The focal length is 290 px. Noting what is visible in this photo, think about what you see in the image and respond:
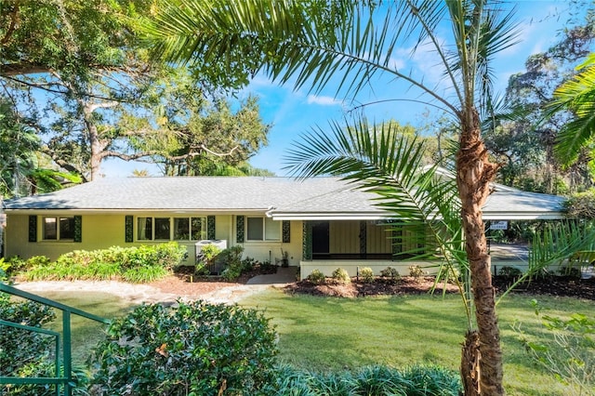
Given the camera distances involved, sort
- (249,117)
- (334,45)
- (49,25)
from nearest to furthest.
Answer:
(334,45) < (49,25) < (249,117)

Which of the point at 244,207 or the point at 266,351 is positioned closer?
the point at 266,351

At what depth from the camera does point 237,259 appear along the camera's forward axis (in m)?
11.3

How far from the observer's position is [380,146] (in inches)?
112

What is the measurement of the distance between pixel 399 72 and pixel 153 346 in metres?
3.44

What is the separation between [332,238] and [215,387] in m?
12.8

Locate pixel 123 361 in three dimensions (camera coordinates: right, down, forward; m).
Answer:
(-1.41, 1.32, 2.31)

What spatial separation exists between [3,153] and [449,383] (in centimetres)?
1400

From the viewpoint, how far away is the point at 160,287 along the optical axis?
965cm

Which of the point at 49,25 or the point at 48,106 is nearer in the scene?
the point at 49,25

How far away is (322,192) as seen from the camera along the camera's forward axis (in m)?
13.9

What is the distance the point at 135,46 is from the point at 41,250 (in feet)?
38.0

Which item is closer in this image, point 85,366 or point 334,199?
point 85,366

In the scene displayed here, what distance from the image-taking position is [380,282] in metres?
10.0

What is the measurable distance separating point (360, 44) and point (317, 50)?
420 millimetres

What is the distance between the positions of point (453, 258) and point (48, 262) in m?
15.0

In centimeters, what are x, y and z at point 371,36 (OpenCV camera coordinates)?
(71, -156, 276)

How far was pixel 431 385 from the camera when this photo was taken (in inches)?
144

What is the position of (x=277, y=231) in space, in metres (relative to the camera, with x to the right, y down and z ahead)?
(-0.94, 1.59, 13.38)

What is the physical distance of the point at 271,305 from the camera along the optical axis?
7.75 m

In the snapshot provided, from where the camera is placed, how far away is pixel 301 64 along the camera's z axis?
2.81m

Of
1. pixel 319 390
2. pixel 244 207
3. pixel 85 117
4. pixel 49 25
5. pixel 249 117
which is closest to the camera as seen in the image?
pixel 319 390

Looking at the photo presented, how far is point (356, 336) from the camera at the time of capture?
18.9 feet
